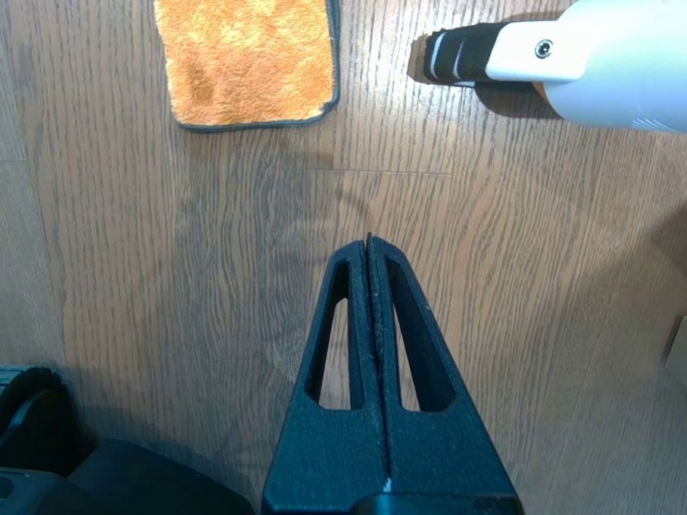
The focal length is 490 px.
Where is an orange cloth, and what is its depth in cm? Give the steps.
Location: (249, 51)
Edges: (166, 63), (334, 63)
Apparent size = 334 - 166 = 168 px
True size: about 13.8 cm
Distance from the camera = focal length * true size / apparent size = 490 * 13.8 / 168 = 40.2 cm
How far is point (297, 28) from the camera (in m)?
0.38
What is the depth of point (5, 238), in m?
0.46
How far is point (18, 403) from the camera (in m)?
0.44
